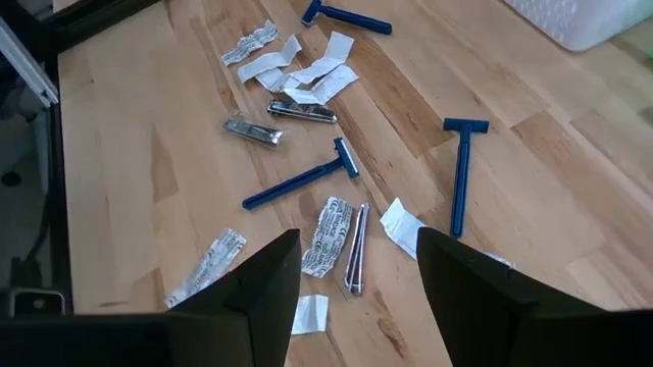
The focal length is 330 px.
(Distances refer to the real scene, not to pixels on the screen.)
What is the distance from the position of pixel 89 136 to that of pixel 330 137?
32.0 cm

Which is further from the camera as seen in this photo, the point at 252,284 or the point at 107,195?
the point at 107,195

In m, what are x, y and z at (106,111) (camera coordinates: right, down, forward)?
(-0.299, -0.096, 0.433)

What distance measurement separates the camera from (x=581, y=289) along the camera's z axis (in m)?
0.236

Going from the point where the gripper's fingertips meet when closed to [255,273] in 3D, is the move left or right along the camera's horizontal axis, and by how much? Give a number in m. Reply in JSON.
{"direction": "left", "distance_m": 0.028}

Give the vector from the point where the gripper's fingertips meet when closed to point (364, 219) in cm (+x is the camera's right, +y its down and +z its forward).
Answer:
(1.7, 1.2, 17.7)

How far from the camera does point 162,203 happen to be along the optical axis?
0.349 m

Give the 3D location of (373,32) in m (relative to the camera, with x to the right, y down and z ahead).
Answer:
(0.048, -0.179, 0.390)

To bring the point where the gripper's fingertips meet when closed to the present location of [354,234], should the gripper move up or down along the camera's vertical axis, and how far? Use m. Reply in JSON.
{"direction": "down", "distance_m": 0.025}

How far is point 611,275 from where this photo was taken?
0.236 m

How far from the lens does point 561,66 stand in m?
0.317

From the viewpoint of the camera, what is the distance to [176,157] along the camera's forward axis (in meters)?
0.372

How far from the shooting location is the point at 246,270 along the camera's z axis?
0.244 ft

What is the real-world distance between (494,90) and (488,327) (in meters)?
0.309

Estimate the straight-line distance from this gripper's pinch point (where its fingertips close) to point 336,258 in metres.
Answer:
0.179

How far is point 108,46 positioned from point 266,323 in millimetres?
590

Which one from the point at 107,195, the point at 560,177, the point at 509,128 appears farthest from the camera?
the point at 107,195

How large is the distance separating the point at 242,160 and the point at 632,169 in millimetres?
348

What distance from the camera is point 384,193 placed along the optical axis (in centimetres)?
30.1

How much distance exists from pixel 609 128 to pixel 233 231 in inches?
13.68

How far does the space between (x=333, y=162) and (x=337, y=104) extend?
0.245ft

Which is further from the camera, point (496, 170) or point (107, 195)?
point (107, 195)

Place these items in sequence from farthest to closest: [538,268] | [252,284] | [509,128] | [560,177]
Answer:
[509,128], [560,177], [538,268], [252,284]

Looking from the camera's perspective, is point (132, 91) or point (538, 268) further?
point (132, 91)

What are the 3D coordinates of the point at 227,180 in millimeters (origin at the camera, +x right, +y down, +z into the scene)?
(-110, -3, 344)

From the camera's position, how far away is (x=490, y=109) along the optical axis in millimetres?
314

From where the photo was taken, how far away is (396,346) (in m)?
0.246
